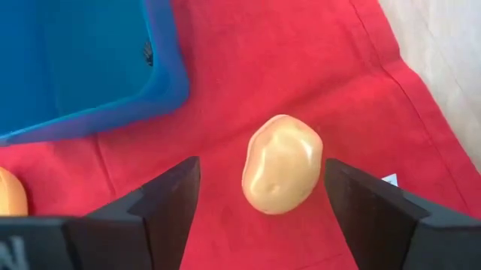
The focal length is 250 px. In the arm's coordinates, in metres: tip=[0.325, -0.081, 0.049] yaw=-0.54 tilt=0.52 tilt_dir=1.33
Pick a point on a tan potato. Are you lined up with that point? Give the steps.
Tan potato: pixel (284, 151)
Where the gripper would land: (266, 174)
Gap right in the image ≈ 0.010 m
Gap up in the image ≈ 0.013 m
Image right, in the arm's axes = (cos(yaw), sin(yaw)) = (cos(-0.54), sin(-0.54)) = (0.858, -0.514)
Image up, in the arm's axes = (-sin(yaw), cos(yaw)) = (0.514, 0.858)
Move = gap right * image right + gap up * image up = 0.010 * (0.858, -0.514) + 0.013 * (0.514, 0.858) = (0.015, 0.006) m
New position = tip + move = (0.325, -0.081) + (0.015, 0.006) = (0.340, -0.075) m
Length of the move = sqrt(0.015^2 + 0.006^2) = 0.016 m
Lined up (within 0.02 m)? 0.016 < 0.02, so yes
